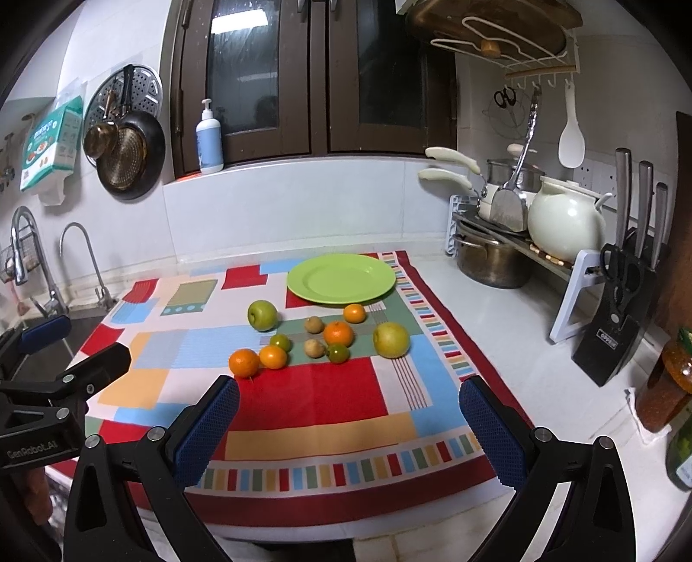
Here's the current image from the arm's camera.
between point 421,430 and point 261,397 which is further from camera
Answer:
Point 261,397
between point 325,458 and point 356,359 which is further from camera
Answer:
Point 356,359
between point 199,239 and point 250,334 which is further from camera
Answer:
Point 199,239
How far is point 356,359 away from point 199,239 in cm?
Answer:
49.4 cm
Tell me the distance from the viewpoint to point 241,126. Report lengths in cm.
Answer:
52.2 cm
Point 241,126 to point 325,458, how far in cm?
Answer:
69.7 cm
